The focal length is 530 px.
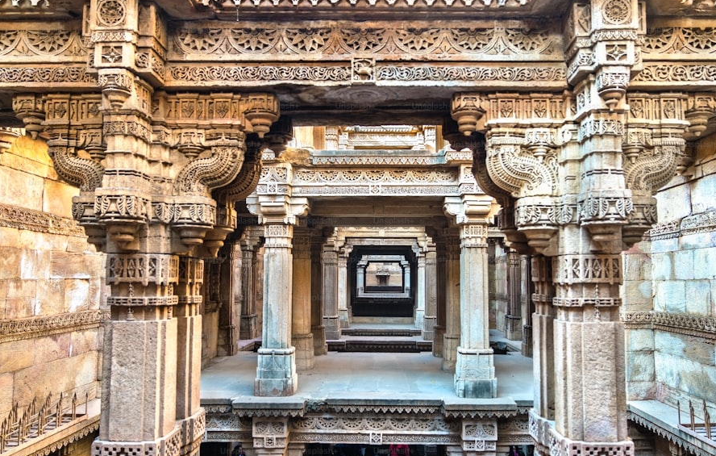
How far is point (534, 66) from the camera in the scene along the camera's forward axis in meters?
4.12

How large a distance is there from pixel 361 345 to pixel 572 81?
12.8 m

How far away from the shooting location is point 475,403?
8258mm

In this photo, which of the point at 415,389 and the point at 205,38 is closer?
the point at 205,38

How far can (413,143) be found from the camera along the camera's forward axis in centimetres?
1442

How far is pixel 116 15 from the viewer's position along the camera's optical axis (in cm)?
386

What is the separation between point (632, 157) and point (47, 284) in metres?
6.88

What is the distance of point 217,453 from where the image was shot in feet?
39.0

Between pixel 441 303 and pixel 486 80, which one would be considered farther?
pixel 441 303

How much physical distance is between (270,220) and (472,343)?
4.20 metres

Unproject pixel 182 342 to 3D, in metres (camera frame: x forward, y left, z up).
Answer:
(4.56, 1.50, -0.98)

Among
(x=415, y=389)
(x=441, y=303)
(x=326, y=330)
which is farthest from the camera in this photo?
(x=326, y=330)

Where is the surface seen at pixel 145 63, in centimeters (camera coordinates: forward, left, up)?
(391, 155, 120)

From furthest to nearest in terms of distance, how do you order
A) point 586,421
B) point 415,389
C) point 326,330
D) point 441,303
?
point 326,330 > point 441,303 > point 415,389 > point 586,421

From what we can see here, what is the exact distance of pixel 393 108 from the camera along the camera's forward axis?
5093 millimetres

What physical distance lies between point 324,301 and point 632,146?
13652mm

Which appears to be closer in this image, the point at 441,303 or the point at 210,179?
the point at 210,179

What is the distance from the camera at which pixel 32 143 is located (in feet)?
22.3

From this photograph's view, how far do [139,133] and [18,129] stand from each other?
10.3ft

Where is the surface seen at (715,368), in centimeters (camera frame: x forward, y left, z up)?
(644, -447, -175)

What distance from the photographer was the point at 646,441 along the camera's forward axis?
24.0 ft

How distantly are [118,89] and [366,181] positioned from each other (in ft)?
20.8

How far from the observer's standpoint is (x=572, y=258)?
391 centimetres
